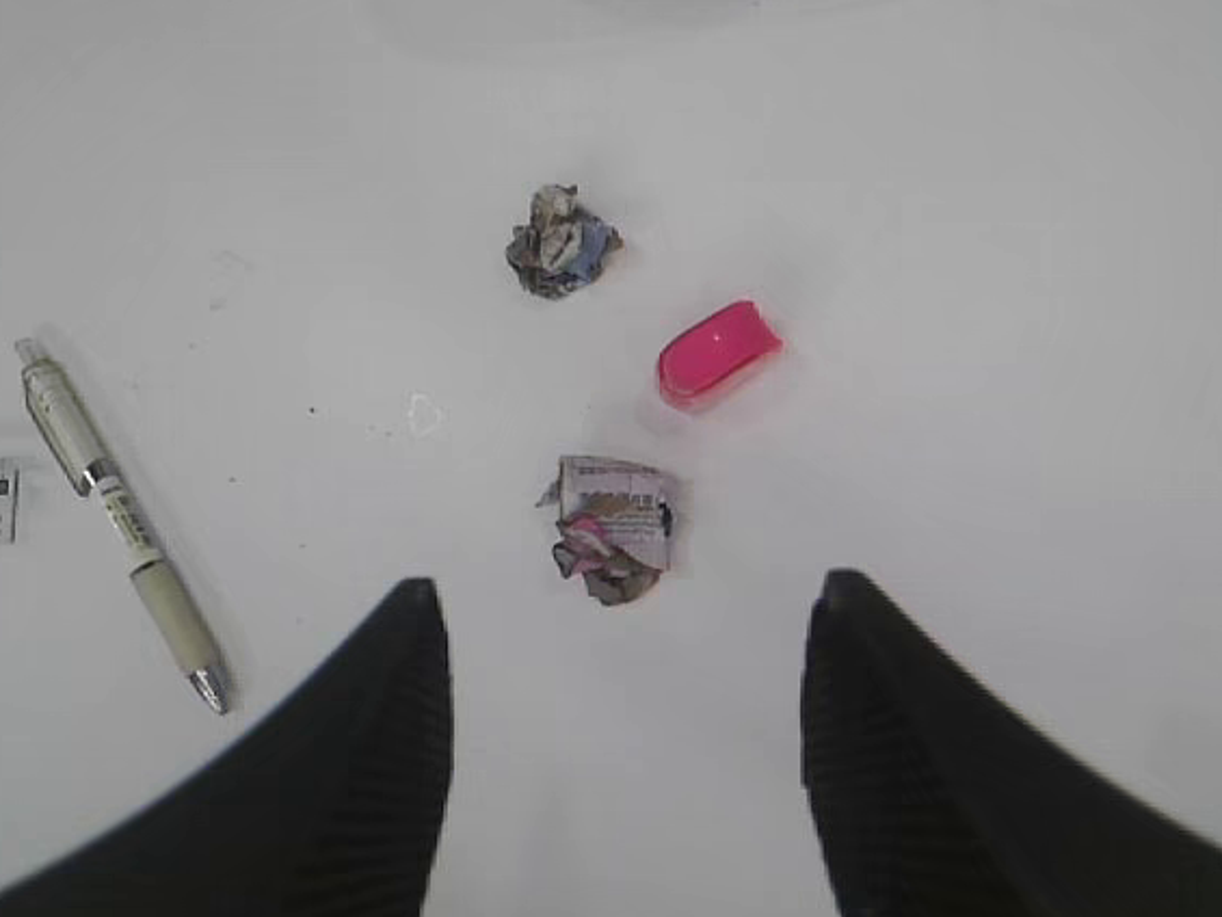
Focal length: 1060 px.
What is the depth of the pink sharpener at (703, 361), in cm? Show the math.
Actual span ≈ 3.9 cm
Edge pixels: (661, 393), (764, 317)
Span in pixels = √((764 - 661)² + (393 - 317)²) = 128 px
Depth = focal length × actual span / span in pixels = 1060 × 3.9 / 128 = 32.3 cm
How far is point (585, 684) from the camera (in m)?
0.338
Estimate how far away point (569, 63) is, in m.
0.369
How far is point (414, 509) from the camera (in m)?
0.354
